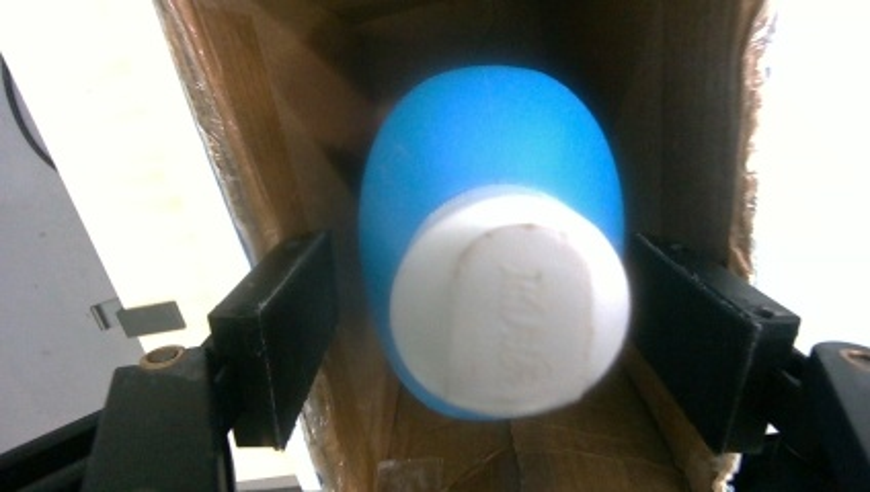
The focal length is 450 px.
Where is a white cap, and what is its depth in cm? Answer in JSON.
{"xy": [509, 302], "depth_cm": 5.1}
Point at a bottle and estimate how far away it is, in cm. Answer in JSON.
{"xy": [499, 361], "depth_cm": 5.4}
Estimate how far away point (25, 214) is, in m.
0.952
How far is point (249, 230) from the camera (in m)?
0.087
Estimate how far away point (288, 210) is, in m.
0.098
